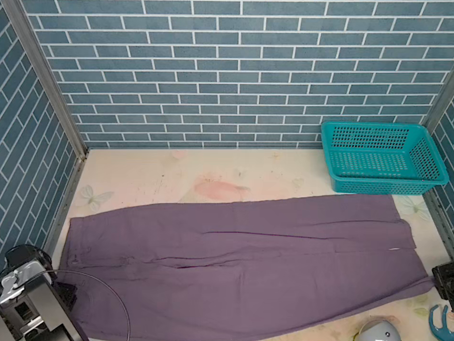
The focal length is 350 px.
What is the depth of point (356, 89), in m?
1.08
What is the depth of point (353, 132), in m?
1.19
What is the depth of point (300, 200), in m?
1.09
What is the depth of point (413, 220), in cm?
105.5
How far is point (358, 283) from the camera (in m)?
0.92
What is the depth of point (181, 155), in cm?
122.9
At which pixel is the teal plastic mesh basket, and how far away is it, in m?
(359, 158), 1.217 m
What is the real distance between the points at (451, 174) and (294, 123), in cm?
50.5
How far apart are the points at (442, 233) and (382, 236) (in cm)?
20.2
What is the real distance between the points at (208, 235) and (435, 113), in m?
0.82
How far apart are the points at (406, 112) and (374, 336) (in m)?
0.73
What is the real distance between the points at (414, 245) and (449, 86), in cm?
48.7
